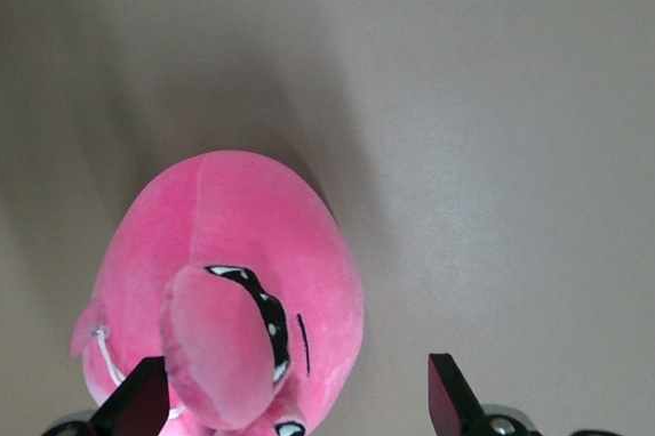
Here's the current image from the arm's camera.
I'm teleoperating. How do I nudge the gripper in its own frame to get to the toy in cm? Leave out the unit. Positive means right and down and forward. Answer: (-2.5, -3.1, +0.3)
